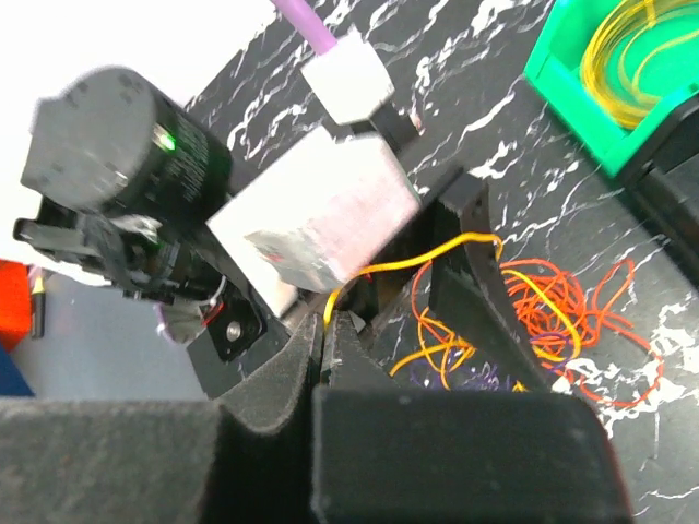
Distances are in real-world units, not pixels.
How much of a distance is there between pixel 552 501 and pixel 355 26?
1.940ft

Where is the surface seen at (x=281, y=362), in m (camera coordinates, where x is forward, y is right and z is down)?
(0.098, -0.014, 0.021)

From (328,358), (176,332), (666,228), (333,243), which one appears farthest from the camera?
(176,332)

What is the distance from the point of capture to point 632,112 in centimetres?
36.2

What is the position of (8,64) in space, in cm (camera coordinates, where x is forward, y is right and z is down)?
(57.4, -41.6, -24.0)

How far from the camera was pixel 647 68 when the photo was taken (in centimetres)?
37.4

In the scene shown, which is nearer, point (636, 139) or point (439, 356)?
point (636, 139)

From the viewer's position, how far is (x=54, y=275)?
2.494 feet

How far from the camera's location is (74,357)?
2.236 ft

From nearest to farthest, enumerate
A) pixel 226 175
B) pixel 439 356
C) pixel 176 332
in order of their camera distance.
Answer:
pixel 226 175 → pixel 439 356 → pixel 176 332

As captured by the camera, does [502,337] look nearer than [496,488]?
No

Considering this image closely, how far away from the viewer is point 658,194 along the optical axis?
0.32 meters

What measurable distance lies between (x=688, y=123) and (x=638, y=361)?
16.4cm

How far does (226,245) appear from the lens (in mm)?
150

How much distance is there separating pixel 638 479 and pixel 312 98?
1.571 ft

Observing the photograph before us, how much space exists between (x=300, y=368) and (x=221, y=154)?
13.3cm

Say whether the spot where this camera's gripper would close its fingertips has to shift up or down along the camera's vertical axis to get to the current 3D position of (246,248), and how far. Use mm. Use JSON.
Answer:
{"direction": "up", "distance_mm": 23}

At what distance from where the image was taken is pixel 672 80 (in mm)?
362

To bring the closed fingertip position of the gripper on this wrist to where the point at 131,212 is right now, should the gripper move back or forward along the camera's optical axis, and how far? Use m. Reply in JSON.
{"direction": "forward", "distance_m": 0.026}

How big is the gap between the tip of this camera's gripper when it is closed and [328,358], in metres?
0.05

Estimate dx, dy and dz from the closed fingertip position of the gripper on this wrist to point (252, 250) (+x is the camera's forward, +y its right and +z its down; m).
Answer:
(0.002, -0.023, -0.023)

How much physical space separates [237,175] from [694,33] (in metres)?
0.37

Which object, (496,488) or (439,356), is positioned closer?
(496,488)

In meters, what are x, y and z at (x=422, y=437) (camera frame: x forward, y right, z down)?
(0.032, 0.005, 0.012)

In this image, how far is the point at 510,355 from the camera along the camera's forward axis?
0.779 ft

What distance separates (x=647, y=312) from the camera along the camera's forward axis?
339 mm

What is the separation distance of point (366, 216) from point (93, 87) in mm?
121
